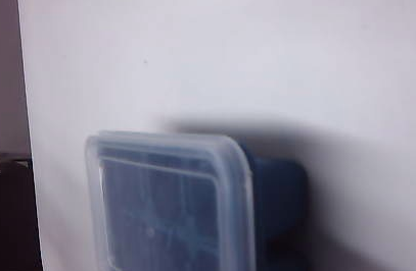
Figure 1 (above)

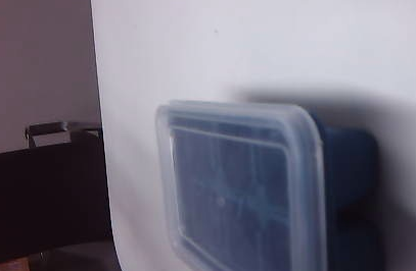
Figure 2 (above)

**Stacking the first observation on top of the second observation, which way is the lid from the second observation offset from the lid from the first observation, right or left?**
right

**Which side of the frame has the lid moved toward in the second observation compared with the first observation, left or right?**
right

